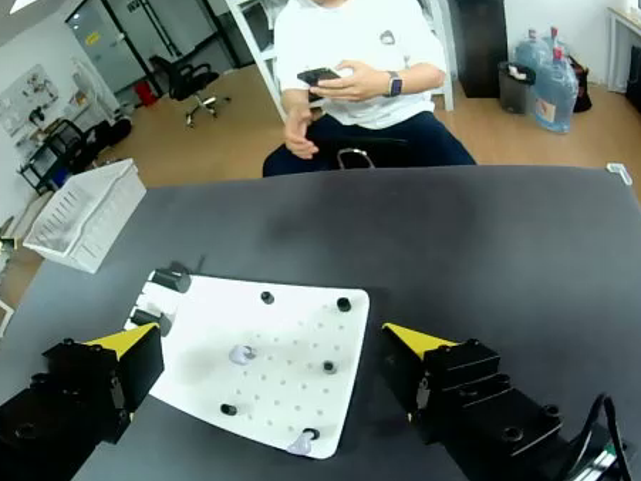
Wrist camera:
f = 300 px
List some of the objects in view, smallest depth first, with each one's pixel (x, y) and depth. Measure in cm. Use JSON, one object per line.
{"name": "white pegboard", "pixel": [265, 363], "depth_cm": 25.9}
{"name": "white plastic basket", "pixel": [78, 226], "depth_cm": 65.2}
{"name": "black trash bin", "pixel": [516, 97], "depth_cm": 128.2}
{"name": "black office chair", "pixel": [186, 81], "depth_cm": 248.5}

